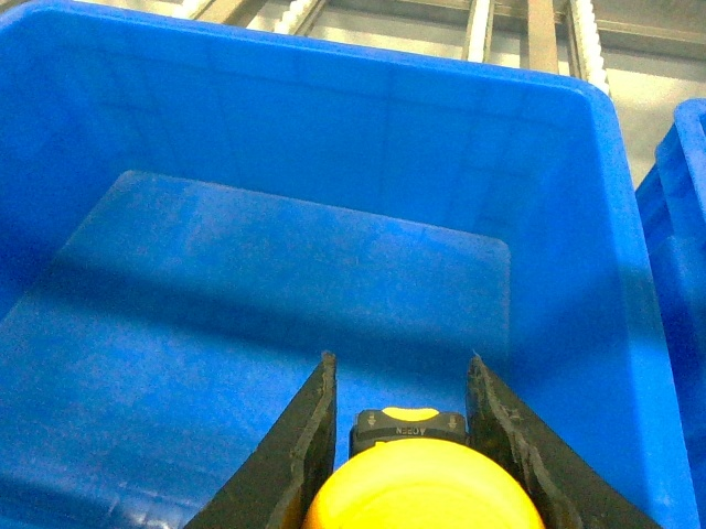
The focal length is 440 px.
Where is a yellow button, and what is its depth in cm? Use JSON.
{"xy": [425, 498], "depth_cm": 6.4}
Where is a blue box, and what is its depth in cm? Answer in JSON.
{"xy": [276, 285], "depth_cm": 39.0}
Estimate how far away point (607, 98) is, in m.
0.29
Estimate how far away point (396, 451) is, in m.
0.07
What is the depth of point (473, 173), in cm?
36.8
